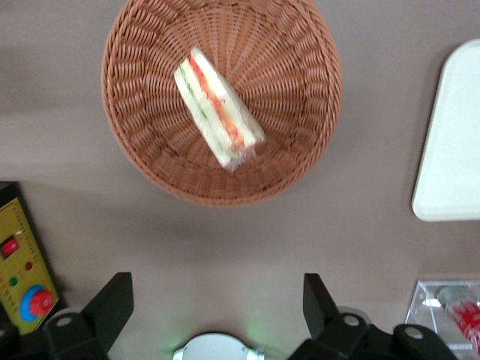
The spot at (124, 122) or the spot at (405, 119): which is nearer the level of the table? The spot at (405, 119)
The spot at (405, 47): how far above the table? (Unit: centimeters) 0.0 cm
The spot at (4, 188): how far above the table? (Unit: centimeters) 2.6 cm
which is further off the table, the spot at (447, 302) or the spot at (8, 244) The spot at (8, 244)
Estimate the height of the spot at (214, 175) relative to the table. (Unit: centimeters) 1.8 cm
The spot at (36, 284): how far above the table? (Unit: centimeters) 5.1 cm
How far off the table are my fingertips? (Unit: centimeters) 29.5 cm
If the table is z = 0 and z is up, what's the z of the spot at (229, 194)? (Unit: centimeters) 4.4 cm
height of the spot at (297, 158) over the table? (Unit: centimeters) 3.9 cm
